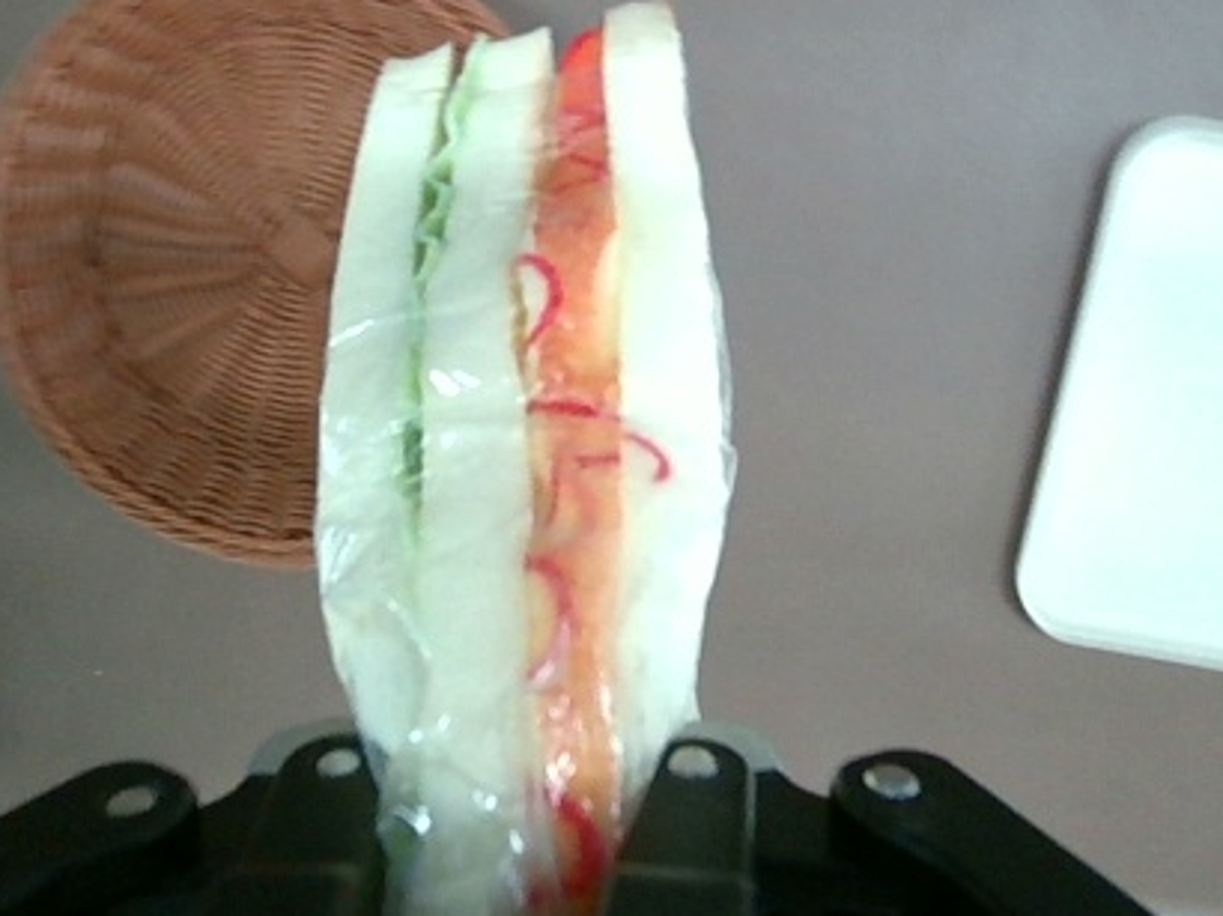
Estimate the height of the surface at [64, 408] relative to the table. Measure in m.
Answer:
about 0.049m
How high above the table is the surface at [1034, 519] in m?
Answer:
about 0.000m
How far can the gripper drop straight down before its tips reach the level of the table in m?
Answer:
about 0.417m
